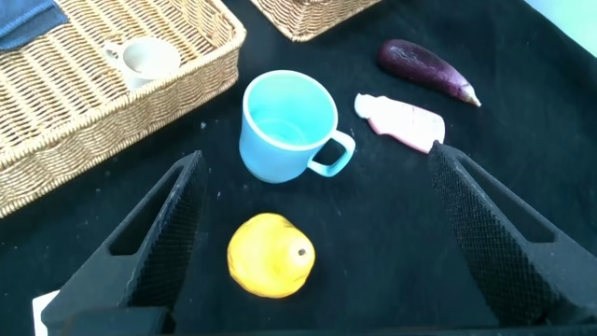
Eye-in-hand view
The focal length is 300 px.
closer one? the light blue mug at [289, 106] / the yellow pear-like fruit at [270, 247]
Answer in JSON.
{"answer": "yellow pear-like fruit"}
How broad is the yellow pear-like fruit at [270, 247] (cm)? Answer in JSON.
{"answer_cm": 6.9}
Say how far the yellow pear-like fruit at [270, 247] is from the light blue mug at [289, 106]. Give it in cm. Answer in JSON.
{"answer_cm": 14.2}
